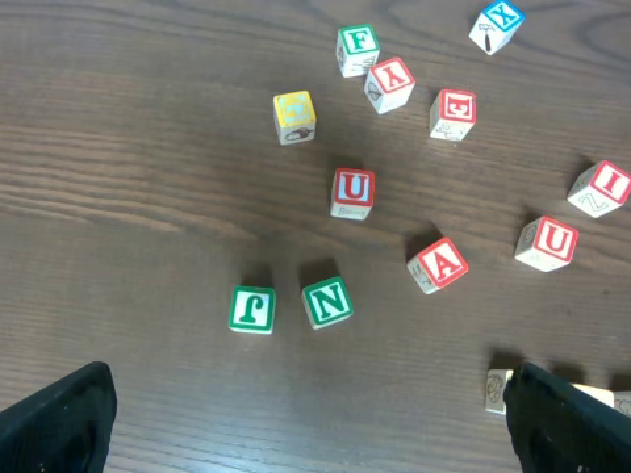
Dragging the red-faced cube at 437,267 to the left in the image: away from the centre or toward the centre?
toward the centre
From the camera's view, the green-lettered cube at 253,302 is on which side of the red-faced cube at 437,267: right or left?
left
